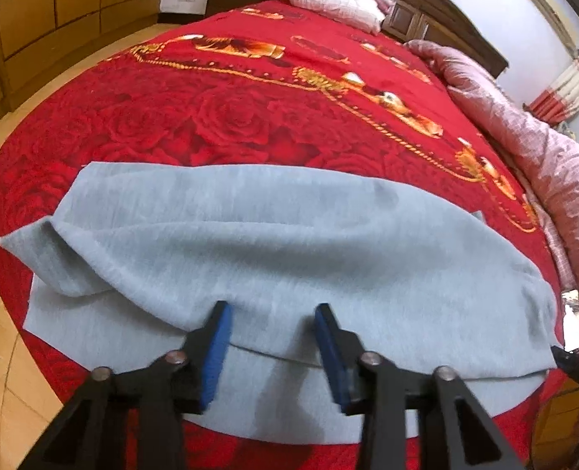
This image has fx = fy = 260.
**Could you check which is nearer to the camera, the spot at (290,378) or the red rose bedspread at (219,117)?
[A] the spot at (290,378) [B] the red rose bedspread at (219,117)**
[A] the spot at (290,378)

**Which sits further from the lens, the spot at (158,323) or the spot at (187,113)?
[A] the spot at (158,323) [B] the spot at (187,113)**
[B] the spot at (187,113)

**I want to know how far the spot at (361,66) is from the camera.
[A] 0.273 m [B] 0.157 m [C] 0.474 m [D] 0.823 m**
[C] 0.474 m

